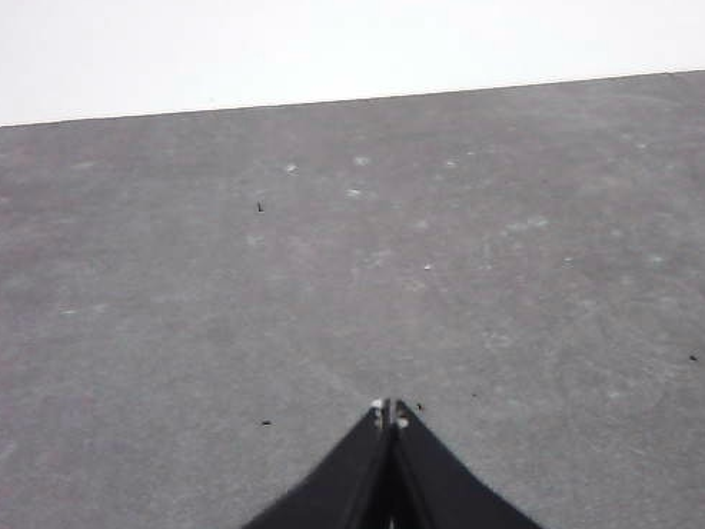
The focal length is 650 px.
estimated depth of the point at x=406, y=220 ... 49.0 centimeters
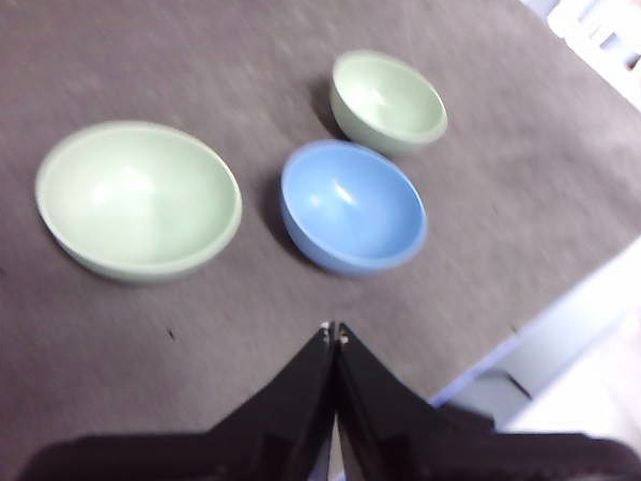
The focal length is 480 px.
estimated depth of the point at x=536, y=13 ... 99.5 centimeters
